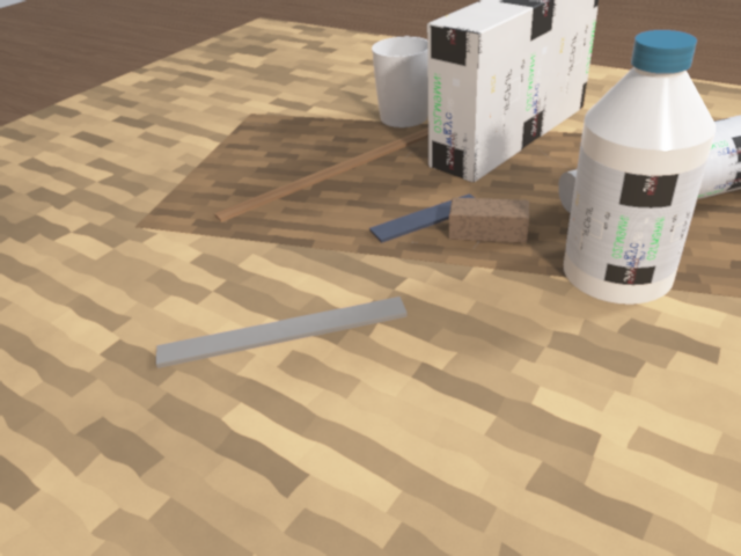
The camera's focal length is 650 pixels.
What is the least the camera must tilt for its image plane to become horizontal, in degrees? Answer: 52°
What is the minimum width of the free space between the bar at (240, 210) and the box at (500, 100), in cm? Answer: 2.3 cm
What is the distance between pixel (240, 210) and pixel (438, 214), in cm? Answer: 15.9 cm
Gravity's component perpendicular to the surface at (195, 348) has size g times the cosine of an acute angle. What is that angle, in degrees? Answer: 0°
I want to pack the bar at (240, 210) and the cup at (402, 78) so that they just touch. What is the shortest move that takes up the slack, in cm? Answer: 1.7 cm
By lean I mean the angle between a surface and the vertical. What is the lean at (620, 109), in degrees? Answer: 36°
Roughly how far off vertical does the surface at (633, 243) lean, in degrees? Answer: 0°
